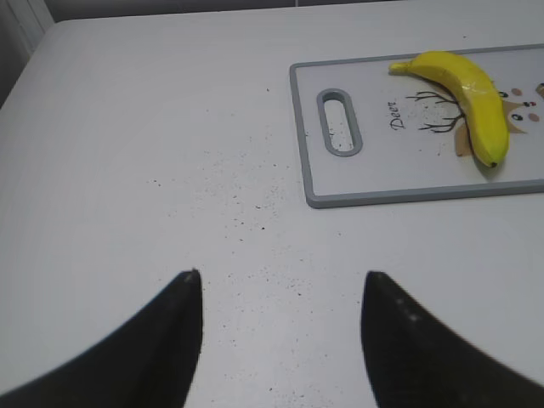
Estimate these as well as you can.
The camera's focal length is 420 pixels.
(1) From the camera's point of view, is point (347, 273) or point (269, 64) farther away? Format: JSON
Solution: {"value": "point (269, 64)"}
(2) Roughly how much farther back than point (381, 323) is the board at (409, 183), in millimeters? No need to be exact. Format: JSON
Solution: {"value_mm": 311}
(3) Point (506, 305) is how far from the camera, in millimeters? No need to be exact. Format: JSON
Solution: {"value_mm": 337}
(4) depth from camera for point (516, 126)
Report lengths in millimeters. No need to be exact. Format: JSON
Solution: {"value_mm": 454}
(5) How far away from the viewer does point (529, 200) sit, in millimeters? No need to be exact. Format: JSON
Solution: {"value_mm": 400}
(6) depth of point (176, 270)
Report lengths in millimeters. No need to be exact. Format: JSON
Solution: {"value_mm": 370}
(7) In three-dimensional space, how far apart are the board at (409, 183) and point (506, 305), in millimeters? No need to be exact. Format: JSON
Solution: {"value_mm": 135}
